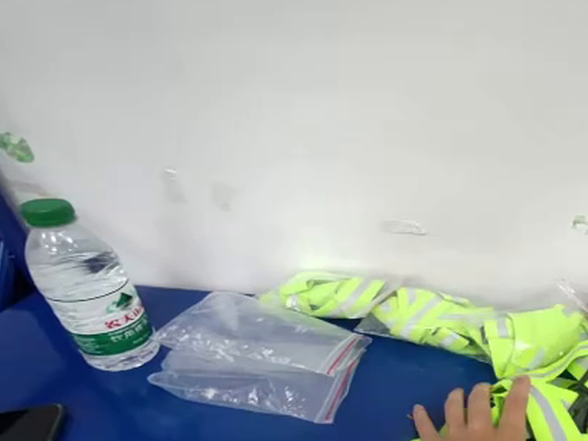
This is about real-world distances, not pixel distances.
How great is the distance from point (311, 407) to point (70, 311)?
0.233 metres

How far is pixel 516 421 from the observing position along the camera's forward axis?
11.76 inches

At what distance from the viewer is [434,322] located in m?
0.458

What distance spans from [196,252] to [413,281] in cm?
28.3

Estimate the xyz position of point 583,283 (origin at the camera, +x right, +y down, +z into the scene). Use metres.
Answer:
(0.343, 0.095, 0.471)

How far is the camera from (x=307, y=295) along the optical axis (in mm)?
513

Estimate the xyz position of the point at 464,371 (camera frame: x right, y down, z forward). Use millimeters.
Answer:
(180, 216, 443)

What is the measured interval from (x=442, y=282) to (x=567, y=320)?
0.159 metres

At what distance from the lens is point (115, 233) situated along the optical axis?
0.660 meters

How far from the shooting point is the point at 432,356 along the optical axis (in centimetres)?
46.9

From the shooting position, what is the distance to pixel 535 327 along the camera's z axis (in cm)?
40.1

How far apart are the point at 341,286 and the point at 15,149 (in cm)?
41.2

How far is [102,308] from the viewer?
1.483 ft

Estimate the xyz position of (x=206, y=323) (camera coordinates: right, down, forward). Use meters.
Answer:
(-0.086, 0.143, 0.498)

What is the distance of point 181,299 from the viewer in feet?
2.324

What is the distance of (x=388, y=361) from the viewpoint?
19.08 inches
